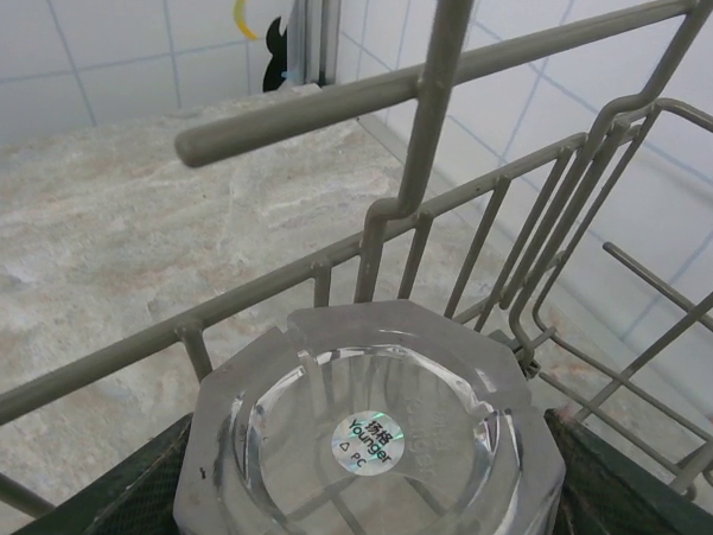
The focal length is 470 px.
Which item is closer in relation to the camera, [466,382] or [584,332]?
[466,382]

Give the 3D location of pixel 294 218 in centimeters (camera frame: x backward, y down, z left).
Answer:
(-34.7, -3.6, 4.6)

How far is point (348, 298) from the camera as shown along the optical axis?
299 mm

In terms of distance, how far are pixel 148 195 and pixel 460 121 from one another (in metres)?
0.256

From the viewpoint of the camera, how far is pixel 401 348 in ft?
0.320

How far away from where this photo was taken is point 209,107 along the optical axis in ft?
1.437

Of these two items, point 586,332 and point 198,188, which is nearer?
point 586,332

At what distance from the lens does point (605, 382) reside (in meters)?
0.276

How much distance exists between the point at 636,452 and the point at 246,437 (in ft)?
0.820

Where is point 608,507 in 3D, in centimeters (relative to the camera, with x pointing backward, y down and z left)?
(-6.5, 3.4, -3.6)

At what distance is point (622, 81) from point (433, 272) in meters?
0.163

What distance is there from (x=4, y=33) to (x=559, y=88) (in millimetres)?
426

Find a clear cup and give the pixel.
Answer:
[373,445]

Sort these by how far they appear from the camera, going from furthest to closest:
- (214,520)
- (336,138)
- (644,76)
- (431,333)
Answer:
(336,138)
(644,76)
(431,333)
(214,520)

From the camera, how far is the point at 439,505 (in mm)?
77

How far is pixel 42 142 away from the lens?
378 mm

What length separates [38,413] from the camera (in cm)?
23.2

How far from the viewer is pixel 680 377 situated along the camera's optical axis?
0.290 m
